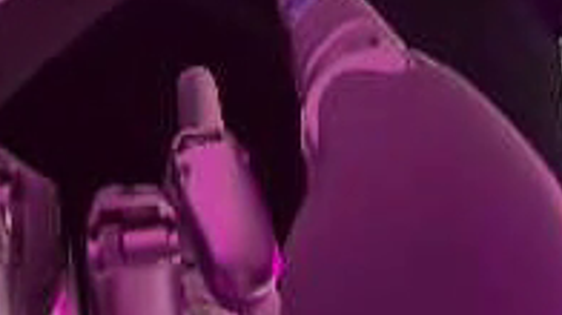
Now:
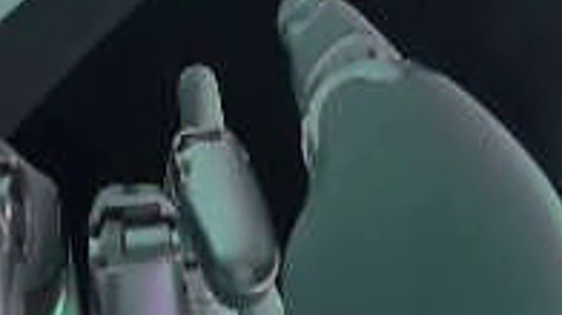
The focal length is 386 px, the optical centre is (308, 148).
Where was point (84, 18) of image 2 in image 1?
[36, 39]
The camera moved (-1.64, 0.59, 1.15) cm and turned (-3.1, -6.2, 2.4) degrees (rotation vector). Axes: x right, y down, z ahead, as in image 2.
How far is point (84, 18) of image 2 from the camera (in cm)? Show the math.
In image 1: (36, 39)
Lens distortion: too large to triangulate
Depth ≈ 26.6 cm
